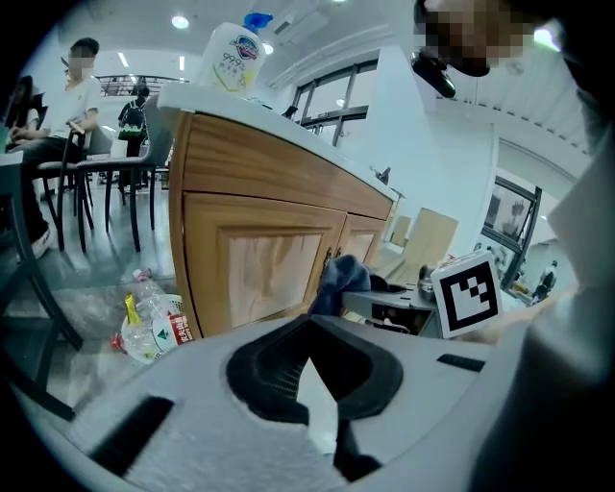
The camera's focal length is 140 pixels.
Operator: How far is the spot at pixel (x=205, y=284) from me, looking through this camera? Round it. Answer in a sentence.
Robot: The camera sees the spot at pixel (x=205, y=284) at a depth of 16 cm.
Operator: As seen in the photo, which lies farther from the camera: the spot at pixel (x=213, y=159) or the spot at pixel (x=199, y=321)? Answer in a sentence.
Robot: Of the spot at pixel (x=213, y=159) and the spot at pixel (x=199, y=321), the one with the larger depth is the spot at pixel (x=199, y=321).
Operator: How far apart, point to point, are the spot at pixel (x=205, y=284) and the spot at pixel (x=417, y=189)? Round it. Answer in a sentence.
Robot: The 3D distance between the spot at pixel (x=205, y=284) and the spot at pixel (x=417, y=189) comes to 272 cm.
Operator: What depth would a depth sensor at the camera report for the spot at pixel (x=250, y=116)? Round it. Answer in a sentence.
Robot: From the viewpoint of this photo, the spot at pixel (x=250, y=116) is 11 cm away.
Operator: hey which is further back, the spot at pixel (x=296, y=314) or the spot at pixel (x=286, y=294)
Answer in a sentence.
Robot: Between the spot at pixel (x=296, y=314) and the spot at pixel (x=286, y=294), the greater distance from the camera belongs to the spot at pixel (x=296, y=314).
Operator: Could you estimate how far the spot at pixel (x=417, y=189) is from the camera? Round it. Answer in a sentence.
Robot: Along the camera's viewing axis, the spot at pixel (x=417, y=189) is 189 cm out.
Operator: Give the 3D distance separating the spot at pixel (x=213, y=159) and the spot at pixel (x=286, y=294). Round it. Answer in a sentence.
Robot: The actual distance between the spot at pixel (x=213, y=159) and the spot at pixel (x=286, y=294) is close to 26 cm.
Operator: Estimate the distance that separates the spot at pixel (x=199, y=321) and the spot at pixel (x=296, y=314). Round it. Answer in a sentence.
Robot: The actual distance between the spot at pixel (x=199, y=321) and the spot at pixel (x=296, y=314) is close to 22 cm.
